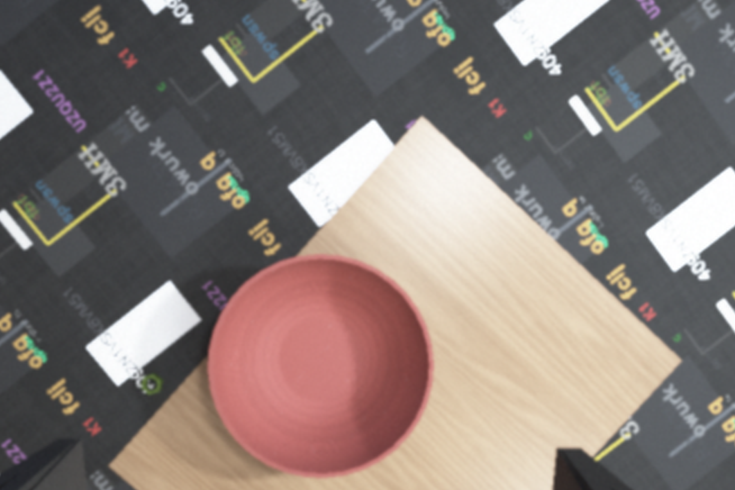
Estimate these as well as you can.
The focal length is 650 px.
Is the closest approach of the TCP's axis to pixel (310, 191) within 20 mm?
=> No.
Give the horizontal offset in the image from the fingertips to the nut. [mm] Use a full sentence.
=> The horizontal offset in the image from the tool tip to the nut is 141 mm left.
to reach pixel (145, 204) the gripper should move how much each direction in its frame
[mm] Use a full sentence.
=> The move that takes the tool tip to pixel (145, 204), in its own frame, is 145 mm left, 24 mm up and 332 mm forward.
Is pixel (526, 272) right of the gripper or left of it? Tell me briefly.
=> Relative to the gripper, pixel (526, 272) is on the right.
Question for the scene: gripper goes 200 mm ahead in its facing direction — is the bowl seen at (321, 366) still beyond it?
=> Yes.
